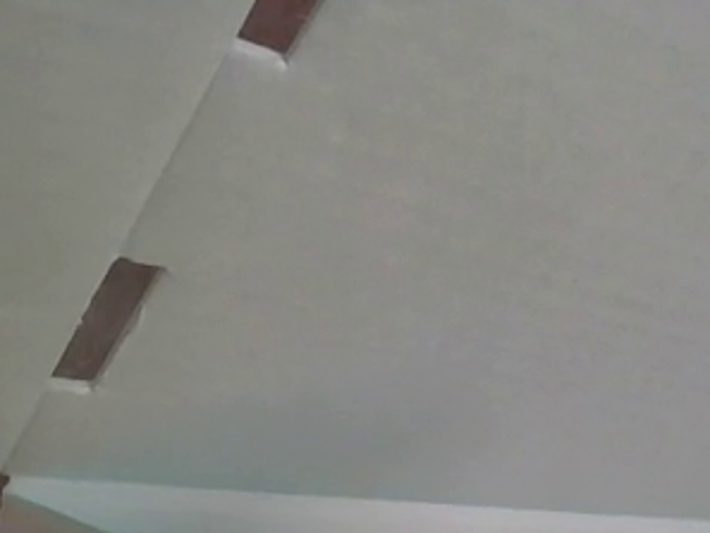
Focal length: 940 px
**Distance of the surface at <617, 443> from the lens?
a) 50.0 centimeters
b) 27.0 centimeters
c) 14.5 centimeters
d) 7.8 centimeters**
c

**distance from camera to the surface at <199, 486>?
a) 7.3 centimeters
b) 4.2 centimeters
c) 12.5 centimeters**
c

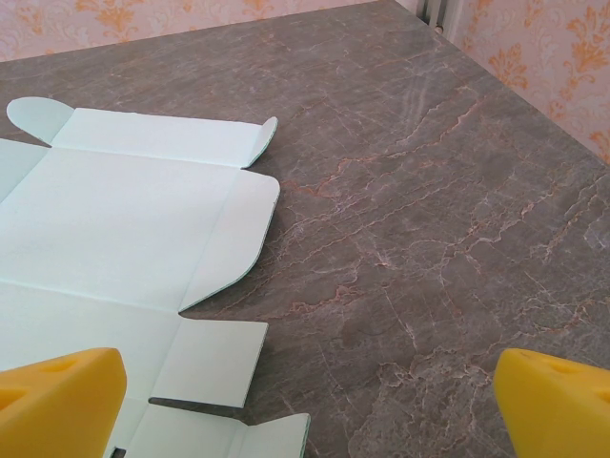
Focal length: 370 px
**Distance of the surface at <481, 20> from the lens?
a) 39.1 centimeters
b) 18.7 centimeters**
a

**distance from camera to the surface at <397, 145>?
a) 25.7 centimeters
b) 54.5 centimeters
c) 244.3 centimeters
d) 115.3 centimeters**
a

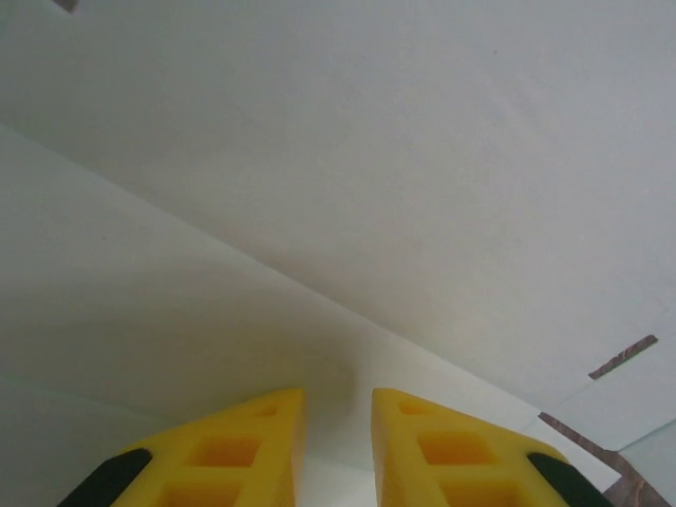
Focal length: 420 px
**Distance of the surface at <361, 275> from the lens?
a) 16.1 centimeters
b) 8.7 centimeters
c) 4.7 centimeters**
b

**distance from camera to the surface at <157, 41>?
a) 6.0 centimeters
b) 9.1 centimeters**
a

